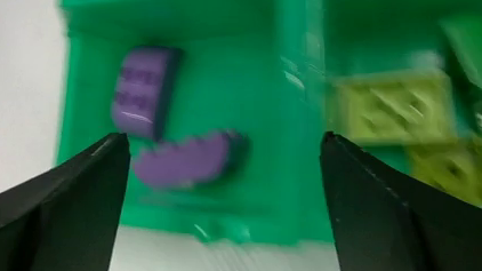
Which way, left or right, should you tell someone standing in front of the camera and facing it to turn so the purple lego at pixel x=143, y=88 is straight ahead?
right

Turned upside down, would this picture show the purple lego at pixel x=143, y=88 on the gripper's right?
yes

